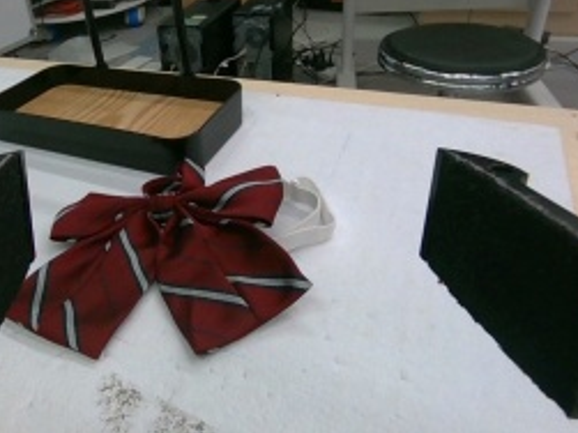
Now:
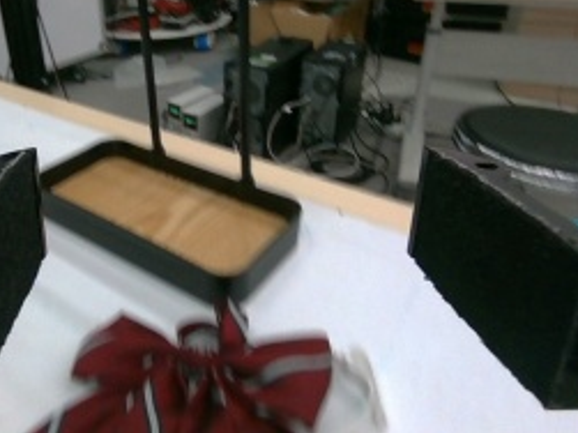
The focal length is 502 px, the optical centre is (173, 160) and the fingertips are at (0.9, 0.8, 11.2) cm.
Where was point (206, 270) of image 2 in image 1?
[160, 137]
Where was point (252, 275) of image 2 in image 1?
[203, 137]
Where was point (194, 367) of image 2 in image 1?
[162, 208]
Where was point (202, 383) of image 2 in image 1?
[171, 218]
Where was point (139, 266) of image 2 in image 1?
[103, 161]
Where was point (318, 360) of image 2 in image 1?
[270, 181]
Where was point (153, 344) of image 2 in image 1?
[122, 203]
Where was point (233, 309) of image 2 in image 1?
[190, 161]
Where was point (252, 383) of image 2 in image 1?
[214, 207]
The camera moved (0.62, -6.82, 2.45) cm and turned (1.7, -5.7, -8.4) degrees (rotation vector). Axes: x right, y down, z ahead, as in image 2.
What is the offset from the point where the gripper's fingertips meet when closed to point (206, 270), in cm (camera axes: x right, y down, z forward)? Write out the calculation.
In image 1: (160, 137)
Lens distortion: small
With the camera's turn undone = (160, 137) rotated by (-1.7, 5.7, 8.4) degrees = (212, 154)
Shift in y = 154 - 270 = -116 px
Pixels from centre = 154 - 160 = -6 px
Depth = (focal length * move down - pixels from centre * move ahead) / shift = (502 * (-6.82) - (-6) * 2.45) / (-116) = (-3423.64 - (-14.7)) / (-116) = -3408.94 / (-116) = 29.4 cm
Right of the camera = (x - centre x) * depth / focal length = (206 - 173) * 29.4 / 502 = 1.9 cm
Down from the camera = (y - centre y) * depth / focal length = (270 - 160) * 29.4 / 502 = 6.4 cm
From the fingertips = (right, down, depth) - fingertips = (1.9, 6.4, 29.4) - (0.9, 0.8, 11.2) = (1.0, 5.6, 18.2) cm
Between the fingers? no
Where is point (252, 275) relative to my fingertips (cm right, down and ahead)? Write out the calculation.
In image 1: (203, 137)
Lens distortion: small
With the camera's turn undone = (203, 137) rotated by (-1.7, 5.7, 8.4) degrees = (255, 160)
Shift in y = 160 - 275 = -115 px
Pixels from centre = 160 - 160 = 0 px
Depth = (focal length * move down - pixels from centre * move ahead) / shift = (502 * (-6.82) - 0 * 2.45) / (-115) = (-3423.64 - 0) / (-115) = -3423.64 / (-115) = 29.8 cm
Right of the camera = (x - centre x) * depth / focal length = (252 - 173) * 29.8 / 502 = 4.7 cm
Down from the camera = (y - centre y) * depth / focal length = (275 - 160) * 29.8 / 502 = 6.8 cm
From the fingertips = (right, down, depth) - fingertips = (4.7, 6.8, 29.8) - (0.9, 0.8, 11.2) = (3.8, 6.0, 18.6) cm
Between the fingers? no
